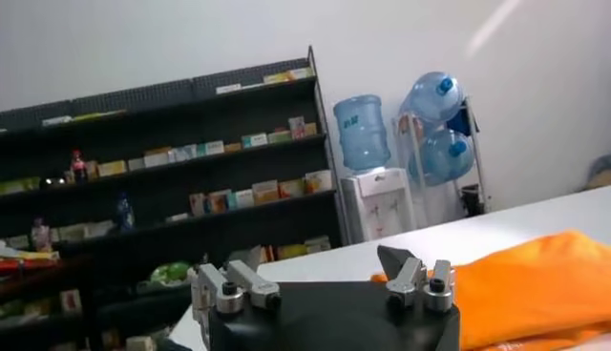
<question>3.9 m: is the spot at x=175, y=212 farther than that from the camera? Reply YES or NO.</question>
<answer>NO</answer>
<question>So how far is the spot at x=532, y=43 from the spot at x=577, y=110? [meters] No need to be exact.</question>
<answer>0.5</answer>
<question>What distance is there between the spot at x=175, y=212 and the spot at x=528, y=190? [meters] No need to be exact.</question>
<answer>2.3</answer>
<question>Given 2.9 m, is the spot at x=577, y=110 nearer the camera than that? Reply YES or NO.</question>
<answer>YES</answer>
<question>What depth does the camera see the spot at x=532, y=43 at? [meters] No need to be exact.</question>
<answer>2.1</answer>
